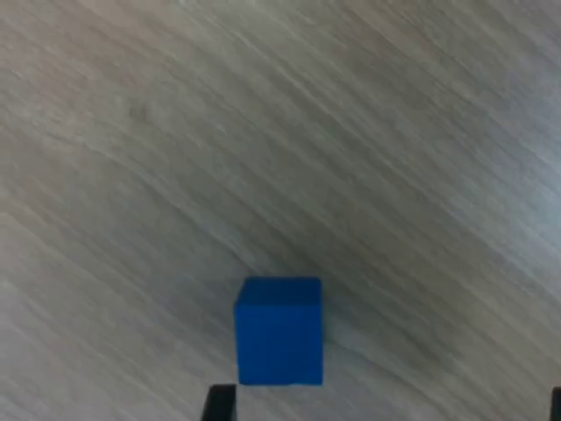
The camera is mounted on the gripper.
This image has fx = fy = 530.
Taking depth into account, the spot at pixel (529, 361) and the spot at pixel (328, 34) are 125 millimeters apart.
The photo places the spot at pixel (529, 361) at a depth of 181 millimeters.
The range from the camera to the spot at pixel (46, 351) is 191 millimeters.
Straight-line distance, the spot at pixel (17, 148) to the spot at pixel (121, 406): 97 millimeters.
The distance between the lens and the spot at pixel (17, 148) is 175 millimeters.
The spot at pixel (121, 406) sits 195 millimeters from the camera.
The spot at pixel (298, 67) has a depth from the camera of 164 millimeters.
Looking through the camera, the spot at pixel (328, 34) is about 161 millimeters away.
